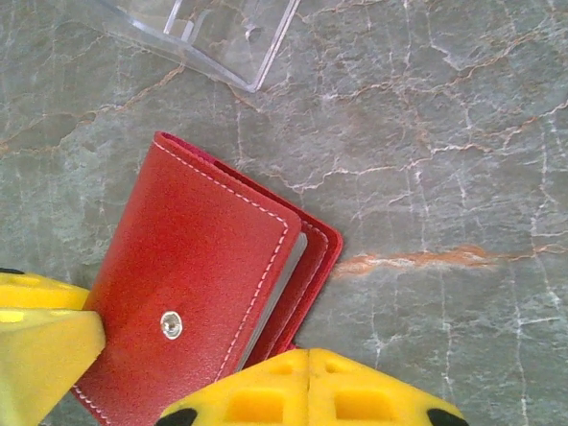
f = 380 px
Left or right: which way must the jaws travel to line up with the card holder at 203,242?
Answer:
left
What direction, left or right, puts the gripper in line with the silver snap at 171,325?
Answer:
left
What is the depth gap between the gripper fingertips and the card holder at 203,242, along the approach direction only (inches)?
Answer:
1.3
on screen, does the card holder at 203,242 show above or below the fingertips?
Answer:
above
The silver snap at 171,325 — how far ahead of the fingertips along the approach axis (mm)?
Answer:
26
